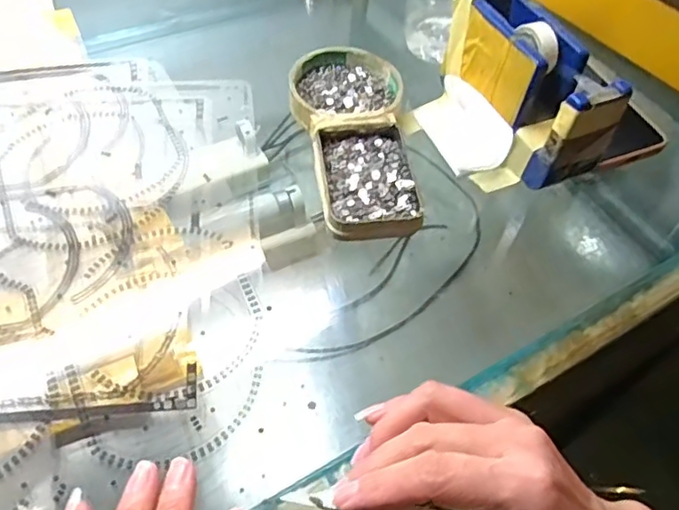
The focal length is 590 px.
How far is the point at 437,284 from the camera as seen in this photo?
58.5 cm

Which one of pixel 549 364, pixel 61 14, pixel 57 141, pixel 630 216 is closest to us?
pixel 549 364

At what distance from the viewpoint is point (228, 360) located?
0.307 metres

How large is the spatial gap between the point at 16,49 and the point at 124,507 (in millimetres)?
351

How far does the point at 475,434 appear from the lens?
25.7 centimetres

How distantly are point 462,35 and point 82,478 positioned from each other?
35.9 cm

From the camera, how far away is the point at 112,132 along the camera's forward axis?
39.4 cm

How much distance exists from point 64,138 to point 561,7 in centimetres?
46.9

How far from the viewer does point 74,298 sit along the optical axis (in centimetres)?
31.3

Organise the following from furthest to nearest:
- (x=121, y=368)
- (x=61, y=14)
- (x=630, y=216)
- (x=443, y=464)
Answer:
(x=630, y=216)
(x=61, y=14)
(x=121, y=368)
(x=443, y=464)

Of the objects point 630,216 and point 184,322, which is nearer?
point 184,322

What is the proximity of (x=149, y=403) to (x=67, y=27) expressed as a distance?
33.0 cm

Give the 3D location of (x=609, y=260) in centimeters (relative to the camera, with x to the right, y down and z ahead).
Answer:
(27.1, 0.6, 58.5)

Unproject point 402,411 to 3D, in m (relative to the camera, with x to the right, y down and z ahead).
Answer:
(0.029, 0.072, 0.273)

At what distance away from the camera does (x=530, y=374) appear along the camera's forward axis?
0.328m

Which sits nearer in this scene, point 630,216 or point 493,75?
point 493,75

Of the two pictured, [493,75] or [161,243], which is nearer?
[161,243]

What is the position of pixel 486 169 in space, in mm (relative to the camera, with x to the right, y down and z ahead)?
(104, -60, 409)

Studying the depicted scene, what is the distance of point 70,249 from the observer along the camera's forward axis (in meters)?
0.332

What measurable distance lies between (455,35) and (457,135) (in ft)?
0.248

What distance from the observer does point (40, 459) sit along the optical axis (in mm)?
273

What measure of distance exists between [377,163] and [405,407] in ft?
0.584

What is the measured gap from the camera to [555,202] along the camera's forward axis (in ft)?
2.104
